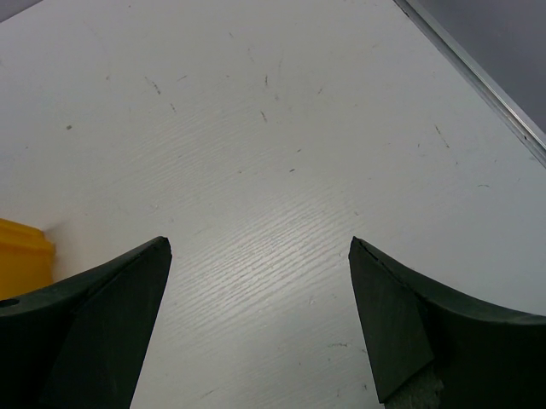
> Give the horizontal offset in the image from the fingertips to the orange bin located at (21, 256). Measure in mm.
Estimate: 221mm to the left.
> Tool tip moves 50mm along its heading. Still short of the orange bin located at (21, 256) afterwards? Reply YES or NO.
YES.
